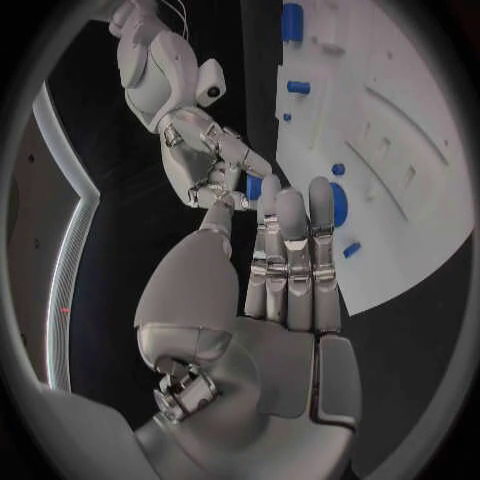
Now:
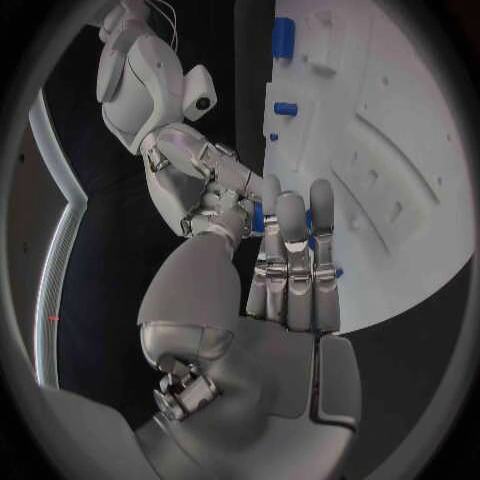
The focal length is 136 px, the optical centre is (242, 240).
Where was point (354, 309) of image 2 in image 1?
[371, 284]
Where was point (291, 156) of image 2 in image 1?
[305, 134]
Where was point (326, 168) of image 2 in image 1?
[340, 141]
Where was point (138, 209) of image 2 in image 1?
[150, 200]
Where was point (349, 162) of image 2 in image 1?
[362, 133]
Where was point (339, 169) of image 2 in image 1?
[353, 141]
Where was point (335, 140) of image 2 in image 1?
[348, 113]
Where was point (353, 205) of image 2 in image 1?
[368, 175]
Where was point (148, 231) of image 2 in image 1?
[160, 220]
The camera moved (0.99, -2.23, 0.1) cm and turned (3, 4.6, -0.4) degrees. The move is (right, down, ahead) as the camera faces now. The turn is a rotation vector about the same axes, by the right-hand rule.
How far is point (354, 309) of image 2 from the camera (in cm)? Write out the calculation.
In image 1: (371, 284)
Lens distortion: too large to triangulate
Depth by eye: about 15.7 cm
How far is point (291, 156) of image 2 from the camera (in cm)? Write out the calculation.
In image 1: (305, 134)
Lens distortion: too large to triangulate
Depth by eye: about 22.8 cm
